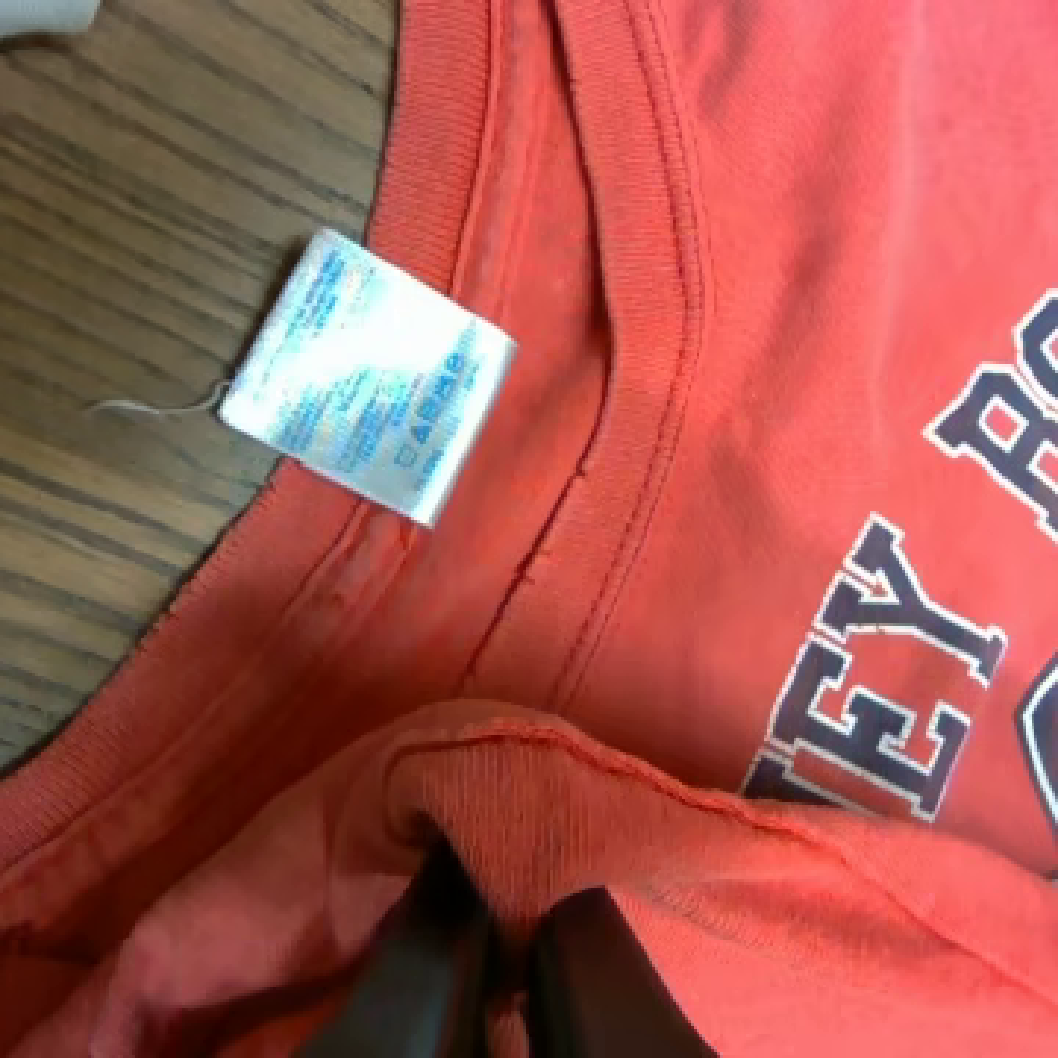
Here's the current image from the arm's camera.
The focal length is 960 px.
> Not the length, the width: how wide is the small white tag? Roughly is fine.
~36 mm.
